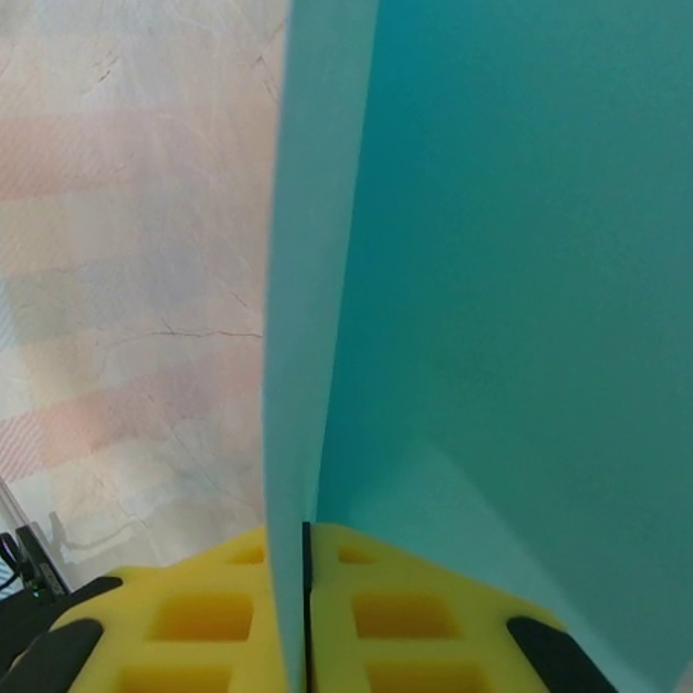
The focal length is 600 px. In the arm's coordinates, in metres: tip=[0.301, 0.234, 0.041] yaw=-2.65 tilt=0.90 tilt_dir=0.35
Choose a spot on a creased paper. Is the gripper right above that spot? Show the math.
Creased paper: pixel (545, 266)
Where the gripper would land: (430, 483)
Offset right in the image ~ 0.017 m
Offset up in the image ~ 0.044 m
Image right, in the arm's axes = (cos(yaw), sin(yaw)) = (cos(-2.65), sin(-2.65)) = (-0.882, -0.472)
Image up, in the arm's axes = (-sin(yaw), cos(yaw)) = (0.472, -0.882)
Move = offset right * image right + offset up * image up = 0.017 * (-0.882, -0.472) + 0.044 * (0.472, -0.882) = (0.006, -0.047) m
New position = tip + move = (0.301, 0.234) + (0.006, -0.047) = (0.307, 0.187) m
Distance to move = sqrt(0.006**2 + (-0.047)**2) = 0.047 m
Lined up (within 0.02 m)? 0.047 >= 0.02, so no
